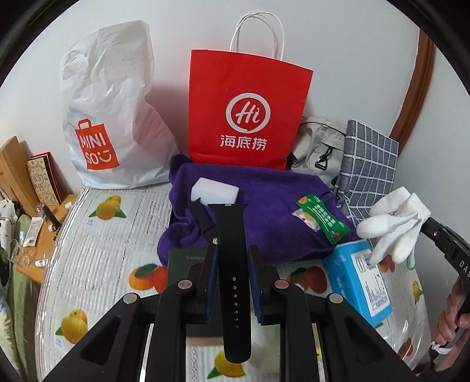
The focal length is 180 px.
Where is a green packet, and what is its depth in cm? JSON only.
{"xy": [323, 219], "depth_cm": 33.3}
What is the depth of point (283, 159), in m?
0.397
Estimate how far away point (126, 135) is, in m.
0.231
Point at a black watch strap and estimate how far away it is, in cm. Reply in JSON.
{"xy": [232, 264], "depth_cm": 11.9}
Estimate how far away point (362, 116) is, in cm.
41.8
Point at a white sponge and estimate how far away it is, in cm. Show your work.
Location: (214, 191)
Edges: (192, 188), (235, 200)
Apparent size = √((235 − 192)² + (200 − 188)²) = 45 px
Real size ≈ 8.1 cm
Depth = focal length × real size / apparent size = 180 × 8.1 / 45 = 32.4 cm
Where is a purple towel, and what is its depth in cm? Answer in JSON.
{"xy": [264, 200], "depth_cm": 37.7}
